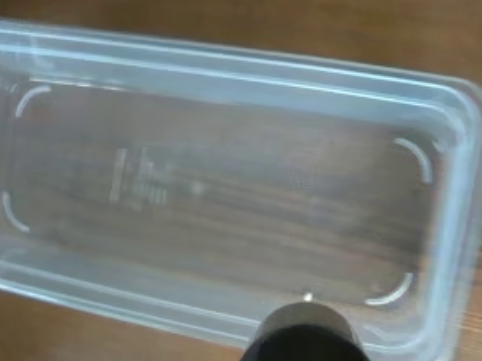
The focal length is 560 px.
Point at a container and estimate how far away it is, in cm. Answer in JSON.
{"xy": [168, 183], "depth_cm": 37.1}
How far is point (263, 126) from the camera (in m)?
0.36
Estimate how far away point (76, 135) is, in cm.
38.4
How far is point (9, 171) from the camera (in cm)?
39.6
